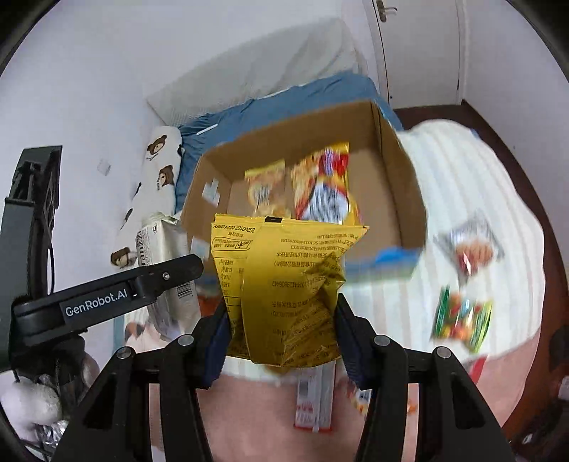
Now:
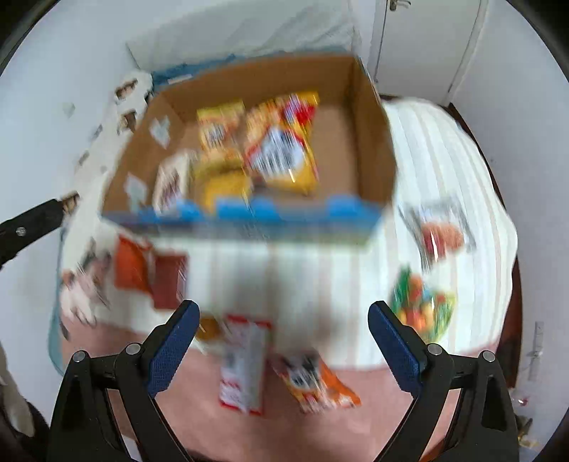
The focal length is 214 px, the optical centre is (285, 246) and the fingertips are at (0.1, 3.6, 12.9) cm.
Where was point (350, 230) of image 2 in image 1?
[397, 268]
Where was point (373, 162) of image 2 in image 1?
[406, 203]
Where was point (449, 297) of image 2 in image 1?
[485, 306]
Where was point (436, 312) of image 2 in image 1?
[475, 321]
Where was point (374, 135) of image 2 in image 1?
[403, 178]
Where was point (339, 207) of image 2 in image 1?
[385, 254]
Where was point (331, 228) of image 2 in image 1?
[381, 269]
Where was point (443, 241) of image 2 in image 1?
[475, 258]
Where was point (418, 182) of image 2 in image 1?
[446, 207]
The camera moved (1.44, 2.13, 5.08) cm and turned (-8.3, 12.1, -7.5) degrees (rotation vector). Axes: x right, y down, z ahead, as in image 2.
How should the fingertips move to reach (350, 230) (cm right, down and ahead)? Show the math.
Match in image 1: (397, 268)
Lens distortion: too large to triangulate
Depth by eye: about 19.5 cm
Right of the camera: about 6.2 cm
Down from the camera: about -1.5 cm
Offset = (right, down, depth) - fingertips = (6.2, -1.5, 19.5) - (0.1, 3.6, 12.9) = (6.1, -5.1, 6.6) cm
Between the fingers? no
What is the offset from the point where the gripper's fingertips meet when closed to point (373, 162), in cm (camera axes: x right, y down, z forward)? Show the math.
Match in image 1: (406, 203)
Lens distortion: too large to triangulate
Depth by eye: about 20.4 cm
Right of the camera: about 9.6 cm
Down from the camera: about -9.0 cm
Offset = (right, down, depth) - fingertips = (9.6, -9.0, 20.4) - (0.1, 3.6, 12.9) = (9.5, -12.6, 7.5) cm
Between the fingers? no
